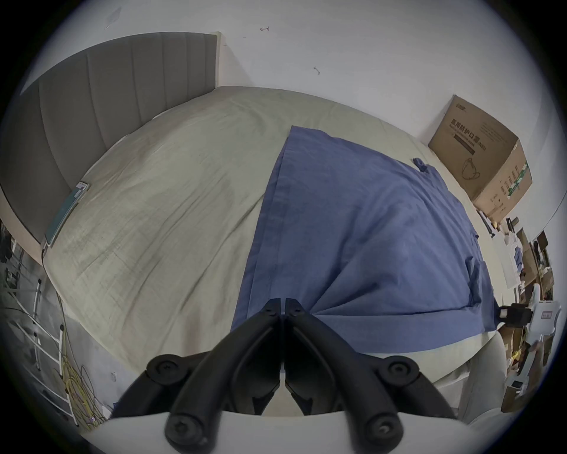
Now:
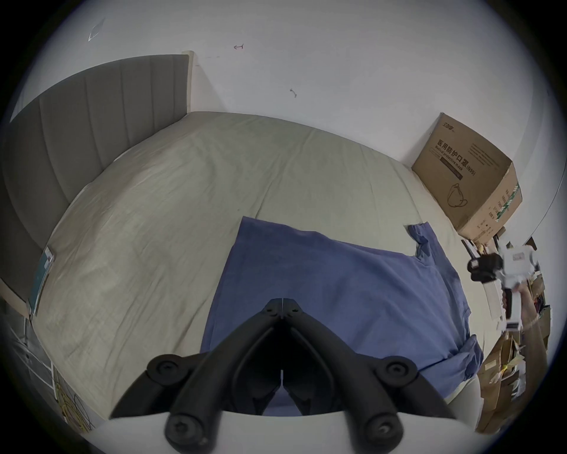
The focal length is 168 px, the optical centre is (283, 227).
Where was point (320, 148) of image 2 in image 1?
[345, 116]
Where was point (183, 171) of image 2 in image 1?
[231, 118]
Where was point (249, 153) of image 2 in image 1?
[286, 111]
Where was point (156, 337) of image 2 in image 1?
[215, 221]
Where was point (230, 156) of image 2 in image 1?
[270, 112]
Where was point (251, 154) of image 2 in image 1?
[288, 112]
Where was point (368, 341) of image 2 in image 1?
[411, 242]
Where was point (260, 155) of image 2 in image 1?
[296, 113]
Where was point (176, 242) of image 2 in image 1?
[236, 155]
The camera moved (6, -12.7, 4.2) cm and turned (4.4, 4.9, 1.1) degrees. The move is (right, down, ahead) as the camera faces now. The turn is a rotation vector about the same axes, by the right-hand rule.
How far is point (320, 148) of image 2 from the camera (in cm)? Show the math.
Match in image 1: (345, 116)
Lens distortion: too large to triangulate
Depth ≈ 59.8 cm
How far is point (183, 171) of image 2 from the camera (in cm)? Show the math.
Match in image 1: (231, 118)
Lens distortion: too large to triangulate
Depth ≈ 34.5 cm
